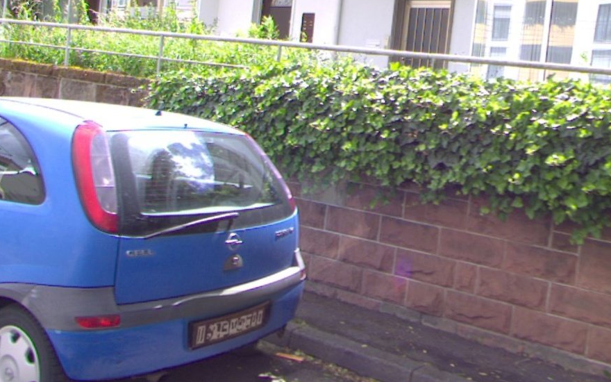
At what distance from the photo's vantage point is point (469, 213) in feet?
15.1

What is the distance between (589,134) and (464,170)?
84 cm

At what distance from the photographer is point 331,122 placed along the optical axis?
500 centimetres

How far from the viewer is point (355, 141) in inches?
193

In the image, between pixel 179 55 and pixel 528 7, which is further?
pixel 528 7

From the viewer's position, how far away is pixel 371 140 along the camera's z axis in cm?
483

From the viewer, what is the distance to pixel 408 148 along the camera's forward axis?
15.3ft

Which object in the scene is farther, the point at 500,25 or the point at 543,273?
the point at 500,25

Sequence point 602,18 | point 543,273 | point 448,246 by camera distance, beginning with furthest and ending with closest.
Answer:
point 602,18
point 448,246
point 543,273

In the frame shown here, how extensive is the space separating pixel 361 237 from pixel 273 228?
1.51 m

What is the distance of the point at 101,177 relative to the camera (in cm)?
326

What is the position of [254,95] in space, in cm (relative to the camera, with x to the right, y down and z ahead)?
(-39, -74, 562)

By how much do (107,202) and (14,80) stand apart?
221 inches

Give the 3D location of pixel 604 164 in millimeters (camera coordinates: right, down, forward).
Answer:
(1768, -143, 3842)

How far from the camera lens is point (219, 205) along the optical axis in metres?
3.95

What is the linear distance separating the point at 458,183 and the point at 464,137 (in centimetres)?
31

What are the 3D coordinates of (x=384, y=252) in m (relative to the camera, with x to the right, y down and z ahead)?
(0.59, 0.43, 5.01)

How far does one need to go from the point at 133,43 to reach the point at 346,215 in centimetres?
343

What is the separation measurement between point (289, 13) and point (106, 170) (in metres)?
11.2

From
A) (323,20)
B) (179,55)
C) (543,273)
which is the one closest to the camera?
(543,273)

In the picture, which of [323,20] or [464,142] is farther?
[323,20]

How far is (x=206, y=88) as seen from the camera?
5959 millimetres

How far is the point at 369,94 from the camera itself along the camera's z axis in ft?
16.2
